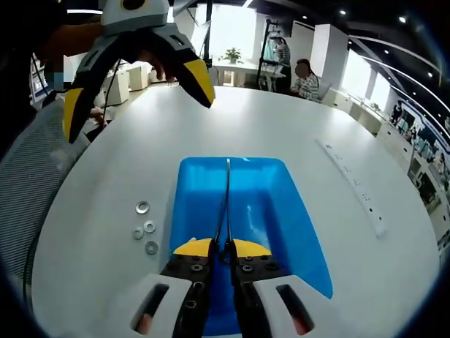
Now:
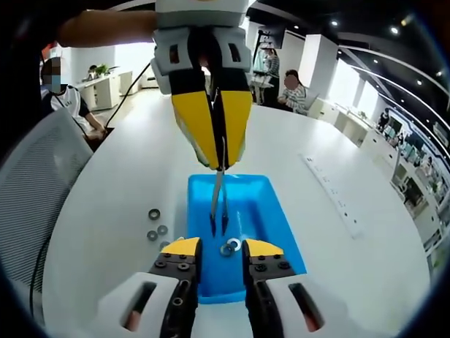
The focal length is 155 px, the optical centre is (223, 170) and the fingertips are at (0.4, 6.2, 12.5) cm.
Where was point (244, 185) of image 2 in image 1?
[254, 171]
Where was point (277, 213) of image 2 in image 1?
[297, 206]
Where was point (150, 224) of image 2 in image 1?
[137, 218]
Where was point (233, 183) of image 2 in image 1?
[240, 169]
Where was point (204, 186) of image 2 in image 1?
[203, 172]
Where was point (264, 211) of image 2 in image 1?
[278, 204]
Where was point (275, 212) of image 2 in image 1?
[293, 205]
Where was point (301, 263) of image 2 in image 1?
[323, 264]
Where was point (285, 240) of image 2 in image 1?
[305, 238]
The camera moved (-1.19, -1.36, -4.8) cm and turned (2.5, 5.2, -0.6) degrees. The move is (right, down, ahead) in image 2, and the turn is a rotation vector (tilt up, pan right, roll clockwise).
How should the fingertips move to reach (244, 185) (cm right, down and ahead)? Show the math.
Match in image 1: (254, 171)
Lens distortion: small
With the camera's turn undone = (254, 171) rotated by (-2.5, -5.2, 0.6) degrees = (240, 178)
Parallax in y = 178 - 185 = -7 px, too small to triangulate
Depth by eye ≈ 23.9 cm
Right of the camera = (x - centre x) * depth / focal length = (244 - 223) * 23.9 / 155 = 3.2 cm
Down from the camera = (y - centre y) * depth / focal length = (185 - 170) * 23.9 / 155 = 2.3 cm
Offset = (right, down, depth) - fingertips = (3.2, 2.3, 23.9) - (0.4, 6.2, 12.5) = (2.8, -3.9, 11.4) cm
Between the fingers? no
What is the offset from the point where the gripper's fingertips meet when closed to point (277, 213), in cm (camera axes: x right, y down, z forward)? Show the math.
Match in image 1: (297, 206)
Lens distortion: small
With the camera's turn undone = (297, 206) rotated by (-2.5, -5.2, 0.6) degrees = (281, 212)
Parallax in x = 281 - 277 = 4 px, too small to triangulate
Depth by eye ≈ 19.4 cm
Right of the camera ≈ 7.3 cm
Down from the camera ≈ 5.8 cm
Offset = (right, down, depth) - fingertips = (7.3, 5.8, 19.4) - (0.4, 6.2, 12.5) = (6.9, -0.4, 6.9) cm
Between the fingers? no
